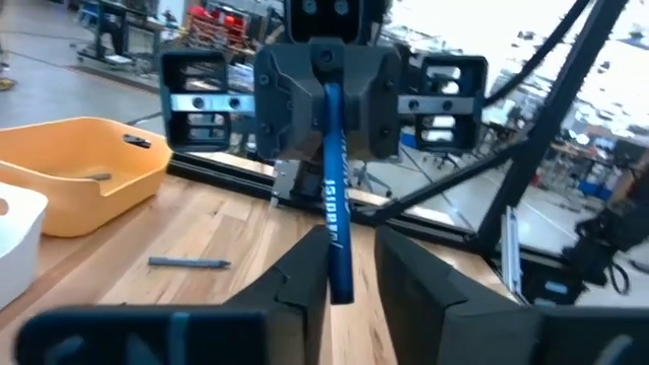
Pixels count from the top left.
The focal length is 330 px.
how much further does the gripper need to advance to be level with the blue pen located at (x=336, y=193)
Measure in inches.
0.4
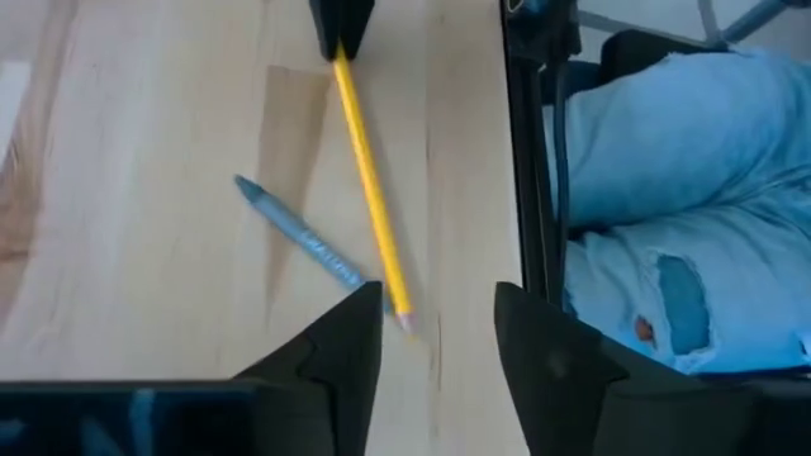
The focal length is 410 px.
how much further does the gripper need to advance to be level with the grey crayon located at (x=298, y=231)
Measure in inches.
3.1
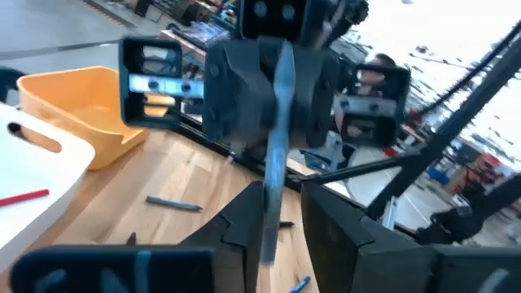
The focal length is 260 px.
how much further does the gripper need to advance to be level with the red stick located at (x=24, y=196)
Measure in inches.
6.1
